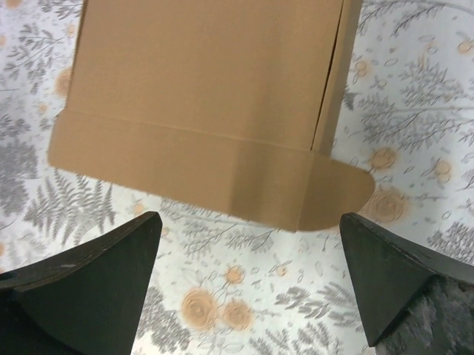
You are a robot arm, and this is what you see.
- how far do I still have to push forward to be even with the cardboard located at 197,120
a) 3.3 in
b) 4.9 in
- b) 4.9 in
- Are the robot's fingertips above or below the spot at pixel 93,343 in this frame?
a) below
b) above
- b) above
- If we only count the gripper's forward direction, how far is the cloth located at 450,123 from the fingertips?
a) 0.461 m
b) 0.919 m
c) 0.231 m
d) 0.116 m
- d) 0.116 m
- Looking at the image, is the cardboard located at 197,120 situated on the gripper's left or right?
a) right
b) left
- b) left
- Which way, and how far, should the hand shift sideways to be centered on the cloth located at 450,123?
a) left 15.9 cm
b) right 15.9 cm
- b) right 15.9 cm
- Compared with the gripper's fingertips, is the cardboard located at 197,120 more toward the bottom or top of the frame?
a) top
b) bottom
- a) top
